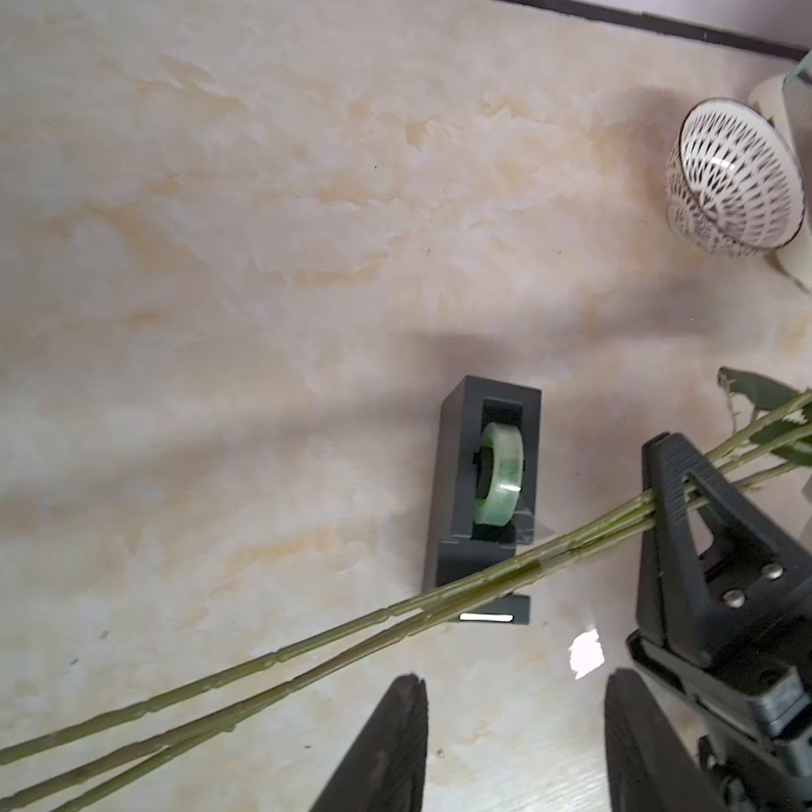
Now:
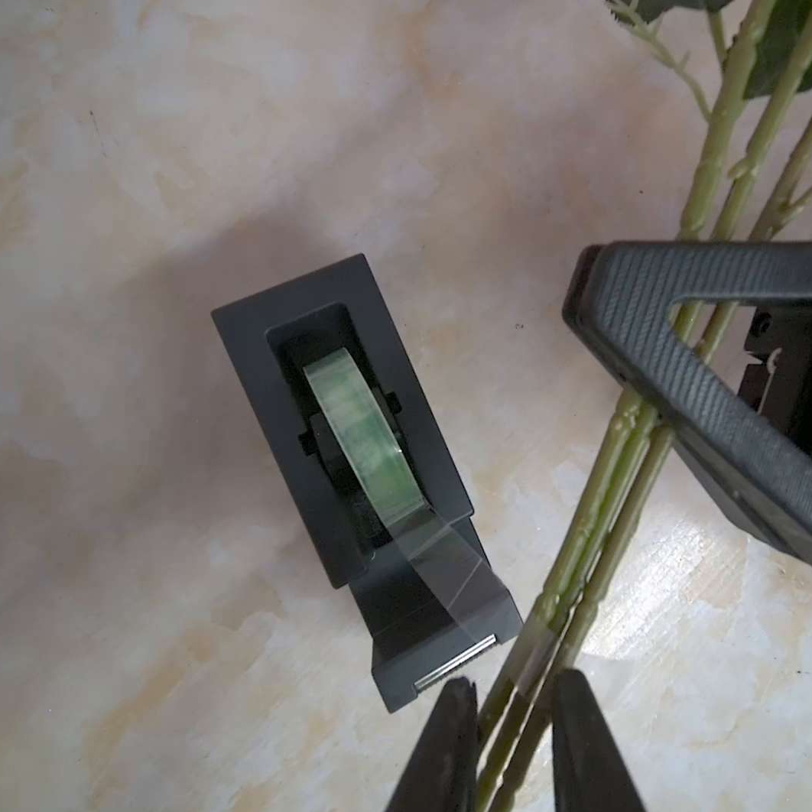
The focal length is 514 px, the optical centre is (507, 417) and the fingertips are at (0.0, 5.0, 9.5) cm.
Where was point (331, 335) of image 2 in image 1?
[511, 416]
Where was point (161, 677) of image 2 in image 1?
[291, 543]
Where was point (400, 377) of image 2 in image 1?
[530, 455]
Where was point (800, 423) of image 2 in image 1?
[707, 574]
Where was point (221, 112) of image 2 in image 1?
[486, 283]
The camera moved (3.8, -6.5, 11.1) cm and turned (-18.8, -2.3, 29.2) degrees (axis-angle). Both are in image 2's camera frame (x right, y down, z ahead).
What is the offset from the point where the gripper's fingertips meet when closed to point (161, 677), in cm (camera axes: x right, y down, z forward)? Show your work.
Match in image 1: (291, 543)
Lens distortion: small
With the camera's turn undone = (291, 543) rotated by (18.8, 2.3, -29.2) degrees = (367, 456)
Shift in y = 456 − 677 = -221 px
Pixels from centre = 456 − 417 = 39 px
Depth = (focal length × move down − pixels from centre × move ahead) ÷ shift = (514 × (-6.5) − 39 × 11.1) ÷ (-221) = (-3341 − 432.9) ÷ (-221) = -3773.9 ÷ (-221) = 17.1 cm
Right of the camera ≈ -11.6 cm
Down from the camera ≈ 8.2 cm
Offset = (right, down, depth) − fingertips = (-11.6, 8.2, 17.1) − (0.0, 5.0, 9.5) = (-11.6, 3.2, 7.6) cm
Would the fingertips close on that exact spot? no
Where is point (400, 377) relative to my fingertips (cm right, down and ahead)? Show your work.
Match in image 1: (530, 455)
Lens distortion: small
With the camera's turn undone = (530, 455) rotated by (18.8, 2.3, -29.2) degrees = (524, 268)
Shift in x = 524 − 400 = 124 px
Pixels from centre = 524 − 507 = 17 px
Depth = (focal length × move right − pixels from centre × move ahead) ÷ shift = (514 × 3.8 − 17 × 11.1) ÷ 124 = (1953.2 − 188.7) ÷ 124 = 1764.5 ÷ 124 = 14.2 cm
Right of the camera = (x − centre x) × depth ÷ focal length = (400 − 507) × 14.2 ÷ 514 = -3.0 cm
Down from the camera = (y − centre y) × depth ÷ focal length = (377 − 417) × 14.2 ÷ 514 = -1.1 cm
Offset = (right, down, depth) − fingertips = (-3.0, -1.1, 14.2) − (0.0, 5.0, 9.5) = (-3.0, -6.1, 4.7) cm
Would the fingertips close on that exact spot? no
